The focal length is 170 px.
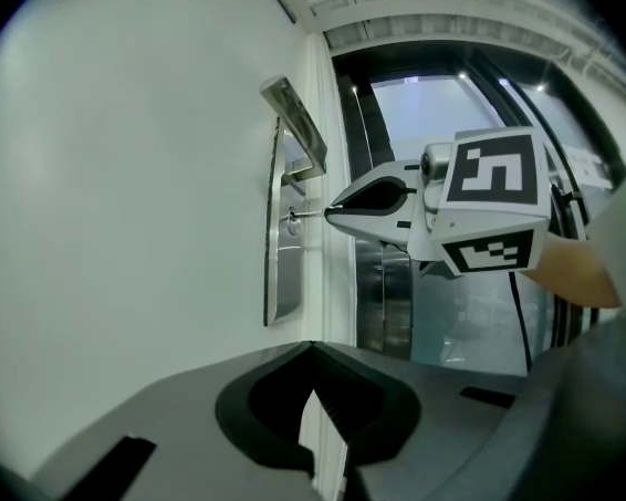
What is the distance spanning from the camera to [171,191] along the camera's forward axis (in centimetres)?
9.3

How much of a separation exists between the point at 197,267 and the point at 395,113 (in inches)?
41.67

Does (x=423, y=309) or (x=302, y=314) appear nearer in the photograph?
(x=302, y=314)

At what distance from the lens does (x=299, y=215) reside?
22.9 centimetres

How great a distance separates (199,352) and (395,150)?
89.4cm

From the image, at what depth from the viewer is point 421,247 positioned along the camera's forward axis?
11.7cm

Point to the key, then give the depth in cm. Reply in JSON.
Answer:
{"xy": [309, 211], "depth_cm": 25.5}

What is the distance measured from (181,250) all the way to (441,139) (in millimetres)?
957

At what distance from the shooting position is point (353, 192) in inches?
7.07

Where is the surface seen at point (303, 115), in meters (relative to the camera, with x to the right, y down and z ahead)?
(-0.009, -0.127, 0.133)

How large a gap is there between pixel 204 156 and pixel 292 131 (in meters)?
0.085

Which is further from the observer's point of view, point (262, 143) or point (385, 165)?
point (262, 143)

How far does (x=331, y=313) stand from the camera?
0.838 feet

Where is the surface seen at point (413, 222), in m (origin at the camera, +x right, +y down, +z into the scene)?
(0.083, -0.024, 0.127)

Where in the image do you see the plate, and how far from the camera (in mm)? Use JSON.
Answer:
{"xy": [282, 252], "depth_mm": 193}

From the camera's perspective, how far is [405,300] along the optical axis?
0.543 m

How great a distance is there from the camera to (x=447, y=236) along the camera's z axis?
3.12 inches

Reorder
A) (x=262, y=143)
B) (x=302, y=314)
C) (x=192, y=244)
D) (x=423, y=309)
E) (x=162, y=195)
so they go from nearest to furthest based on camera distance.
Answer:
(x=162, y=195) → (x=192, y=244) → (x=262, y=143) → (x=302, y=314) → (x=423, y=309)

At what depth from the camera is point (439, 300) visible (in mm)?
497
